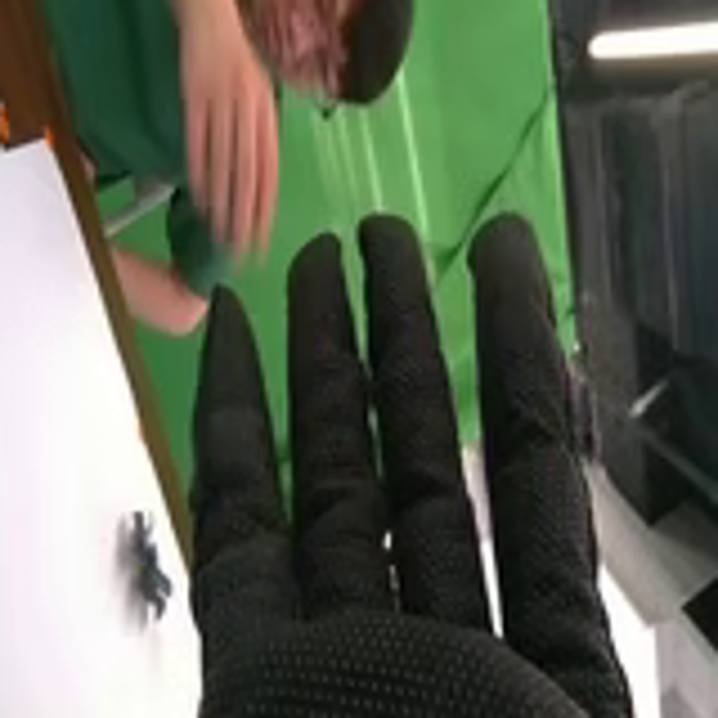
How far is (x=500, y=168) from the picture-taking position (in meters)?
1.470

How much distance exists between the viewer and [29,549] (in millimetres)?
265

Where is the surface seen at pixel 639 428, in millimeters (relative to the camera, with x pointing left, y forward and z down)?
(-1682, 2921, 235)

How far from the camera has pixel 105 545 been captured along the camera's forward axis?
340 millimetres

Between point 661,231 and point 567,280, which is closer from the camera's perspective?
point 567,280

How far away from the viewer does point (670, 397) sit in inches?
107.38

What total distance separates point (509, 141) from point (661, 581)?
232.6 cm

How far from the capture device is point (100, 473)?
358 mm

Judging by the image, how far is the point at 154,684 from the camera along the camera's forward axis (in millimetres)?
364

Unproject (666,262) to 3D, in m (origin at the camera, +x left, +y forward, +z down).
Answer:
(-1.490, 2.361, -0.263)

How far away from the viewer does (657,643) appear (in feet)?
9.031

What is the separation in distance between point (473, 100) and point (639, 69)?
1.353 meters

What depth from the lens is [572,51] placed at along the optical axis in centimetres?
260.7

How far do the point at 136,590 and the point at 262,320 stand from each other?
1067mm

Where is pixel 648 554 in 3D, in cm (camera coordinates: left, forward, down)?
(-185.1, 309.7, 70.2)

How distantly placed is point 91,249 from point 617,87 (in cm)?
257.4

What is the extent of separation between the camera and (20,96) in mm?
367

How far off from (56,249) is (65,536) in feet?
0.428

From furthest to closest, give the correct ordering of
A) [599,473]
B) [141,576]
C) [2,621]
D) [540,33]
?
[599,473] > [540,33] > [141,576] > [2,621]

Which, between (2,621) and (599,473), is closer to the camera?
(2,621)

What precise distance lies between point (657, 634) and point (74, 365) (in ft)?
10.428

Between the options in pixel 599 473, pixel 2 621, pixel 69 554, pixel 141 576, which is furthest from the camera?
pixel 599 473

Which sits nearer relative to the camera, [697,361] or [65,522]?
[65,522]
